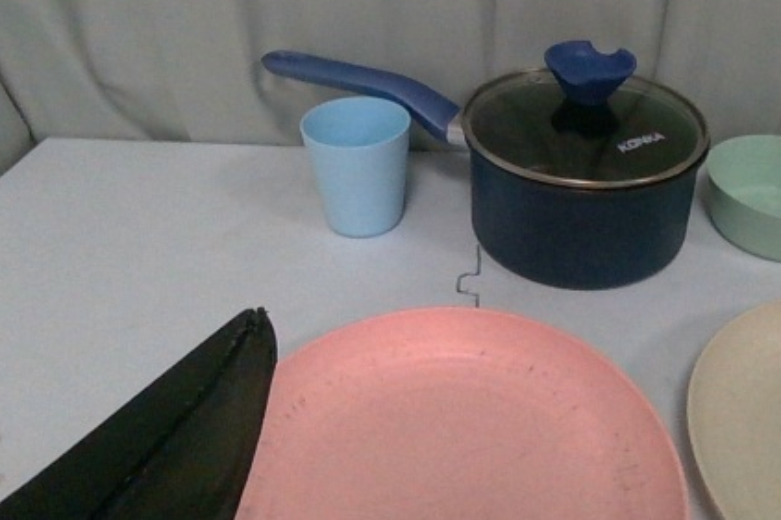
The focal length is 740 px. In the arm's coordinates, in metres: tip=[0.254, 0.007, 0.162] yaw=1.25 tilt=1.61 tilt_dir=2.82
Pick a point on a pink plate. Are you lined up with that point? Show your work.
Pink plate: pixel (459, 465)
Where the gripper would land if lowered straight down: below the picture
Gap right in the picture ≈ -0.016 m
Gap up in the picture ≈ 0.183 m
Picture right, in the arm's axes = (cos(yaw), sin(yaw)) = (cos(1.25), sin(1.25)) = (0.315, 0.949)
Picture up, in the arm's axes = (-sin(yaw), cos(yaw)) = (-0.949, 0.315)
Move = gap right * picture right + gap up * picture up = -0.016 * (0.315, 0.949) + 0.183 * (-0.949, 0.315) = (-0.179, 0.042) m
Goal = tip + move = (0.254, 0.007) + (-0.179, 0.042) = (0.075, 0.049) m
Length of the move = sqrt((-0.179)^2 + 0.042^2) = 0.184 m
Lined up (within 0.02 m)? 0.184 >= 0.02, so no
